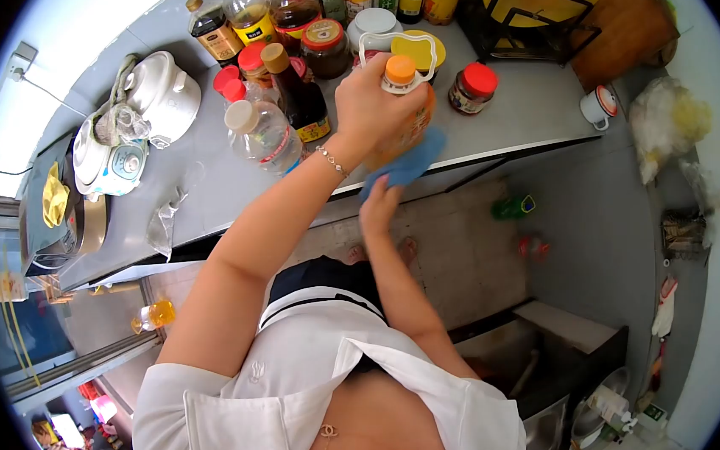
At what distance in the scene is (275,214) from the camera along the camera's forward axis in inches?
10.15

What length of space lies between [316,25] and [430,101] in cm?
33.6

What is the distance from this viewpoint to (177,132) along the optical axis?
51.7 cm

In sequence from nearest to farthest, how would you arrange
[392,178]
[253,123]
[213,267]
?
[213,267] → [253,123] → [392,178]

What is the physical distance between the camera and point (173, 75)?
0.40m

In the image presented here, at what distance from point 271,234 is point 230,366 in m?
0.14

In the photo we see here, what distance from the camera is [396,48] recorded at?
39.7 cm

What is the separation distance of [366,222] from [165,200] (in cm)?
54.5

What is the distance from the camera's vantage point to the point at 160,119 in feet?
1.45

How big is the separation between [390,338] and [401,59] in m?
0.28

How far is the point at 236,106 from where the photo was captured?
0.26 metres

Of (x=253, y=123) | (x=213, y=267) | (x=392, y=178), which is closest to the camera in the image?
(x=213, y=267)

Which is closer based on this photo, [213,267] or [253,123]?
[213,267]

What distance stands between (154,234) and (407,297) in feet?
2.14

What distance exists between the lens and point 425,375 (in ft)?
0.61

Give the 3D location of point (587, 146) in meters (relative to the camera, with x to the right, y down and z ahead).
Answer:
(0.785, -0.274, 0.619)

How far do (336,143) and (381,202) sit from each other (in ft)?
0.56

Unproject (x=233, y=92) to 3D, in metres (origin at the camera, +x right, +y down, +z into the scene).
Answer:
(-0.193, -0.198, 0.324)

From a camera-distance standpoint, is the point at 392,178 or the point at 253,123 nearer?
the point at 253,123

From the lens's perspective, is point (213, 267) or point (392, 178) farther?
point (392, 178)

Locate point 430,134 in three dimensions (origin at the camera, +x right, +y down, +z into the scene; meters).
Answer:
(0.121, -0.158, 0.424)

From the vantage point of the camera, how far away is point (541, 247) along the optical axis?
98.4 cm

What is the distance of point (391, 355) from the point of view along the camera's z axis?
208mm
